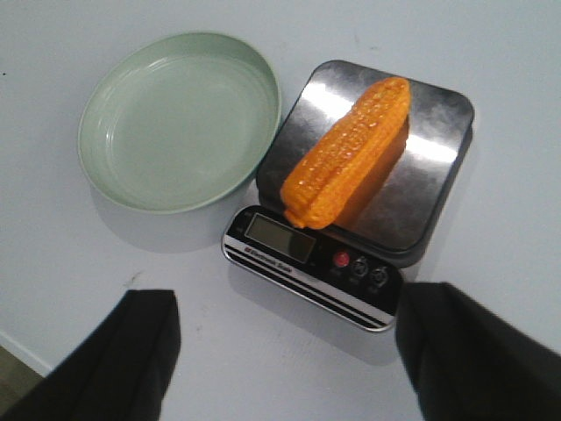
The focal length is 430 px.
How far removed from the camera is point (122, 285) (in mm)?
372

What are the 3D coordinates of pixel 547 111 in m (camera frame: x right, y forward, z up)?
(0.221, 0.357, 0.072)

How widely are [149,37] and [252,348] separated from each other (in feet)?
1.176

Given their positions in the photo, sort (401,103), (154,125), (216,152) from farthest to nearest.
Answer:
(154,125) → (216,152) → (401,103)

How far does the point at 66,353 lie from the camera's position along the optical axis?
1.176 ft

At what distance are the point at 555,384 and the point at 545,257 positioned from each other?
0.282m

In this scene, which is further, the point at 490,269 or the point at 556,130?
the point at 556,130

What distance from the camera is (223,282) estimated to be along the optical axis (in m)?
0.354

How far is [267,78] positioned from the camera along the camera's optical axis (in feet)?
1.325

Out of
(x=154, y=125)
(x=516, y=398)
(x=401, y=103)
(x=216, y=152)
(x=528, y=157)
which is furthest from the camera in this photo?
(x=154, y=125)

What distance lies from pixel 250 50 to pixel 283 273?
21.8 cm

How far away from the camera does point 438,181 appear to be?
31.3cm

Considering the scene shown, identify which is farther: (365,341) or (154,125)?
(154,125)

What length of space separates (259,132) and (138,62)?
15.6cm

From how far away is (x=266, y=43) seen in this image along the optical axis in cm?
44.7

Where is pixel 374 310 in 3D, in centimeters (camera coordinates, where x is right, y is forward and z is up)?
(6.7, 30.0, -7.6)

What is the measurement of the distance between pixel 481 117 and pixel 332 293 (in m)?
0.198

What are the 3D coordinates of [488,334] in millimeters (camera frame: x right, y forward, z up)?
(43, 89, -27)

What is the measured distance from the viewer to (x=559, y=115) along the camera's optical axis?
354 millimetres

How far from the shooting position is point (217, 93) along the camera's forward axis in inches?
16.70

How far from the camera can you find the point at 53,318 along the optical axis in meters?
0.373

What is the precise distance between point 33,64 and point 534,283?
21.74 inches

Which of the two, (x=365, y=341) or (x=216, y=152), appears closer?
(x=365, y=341)
